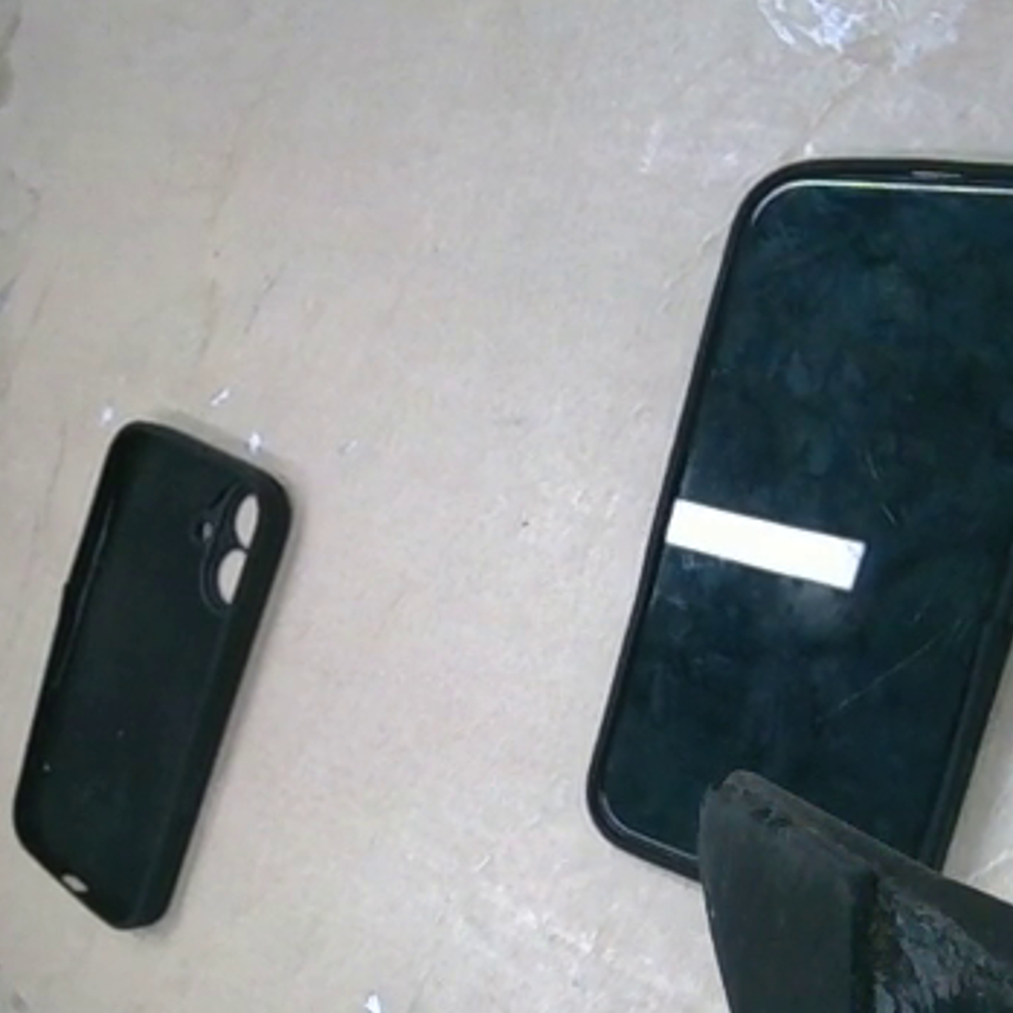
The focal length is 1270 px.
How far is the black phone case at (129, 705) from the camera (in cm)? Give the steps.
Physical span ≈ 15.5 cm
Opposite edges: (70, 890), (213, 449)
Apparent span = sqrt((213 - 70)^2 + (890 - 449)^2) = 464 px
Distance = focal length * physical span / apparent span = 1270 * 15.5 / 464 = 42.4 cm
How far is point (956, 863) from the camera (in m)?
0.247
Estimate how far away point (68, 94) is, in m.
0.438
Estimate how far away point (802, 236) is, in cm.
25.8
